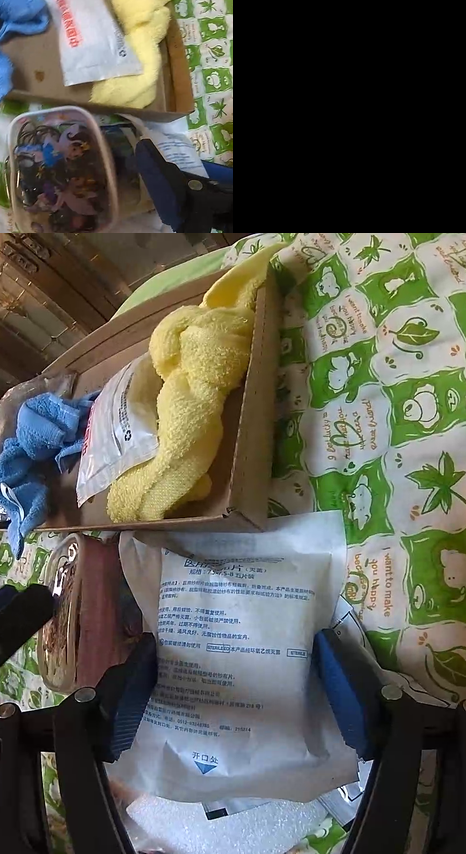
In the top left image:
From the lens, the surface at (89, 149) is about 14.7 cm away.
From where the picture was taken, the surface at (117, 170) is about 16.2 cm away.
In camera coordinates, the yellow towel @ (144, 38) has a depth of 20.3 cm.
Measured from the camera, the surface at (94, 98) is 17.9 cm away.
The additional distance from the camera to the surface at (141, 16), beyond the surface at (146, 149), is 8.9 cm.
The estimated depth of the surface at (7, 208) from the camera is 13.4 cm.
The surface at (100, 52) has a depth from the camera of 17.6 cm.
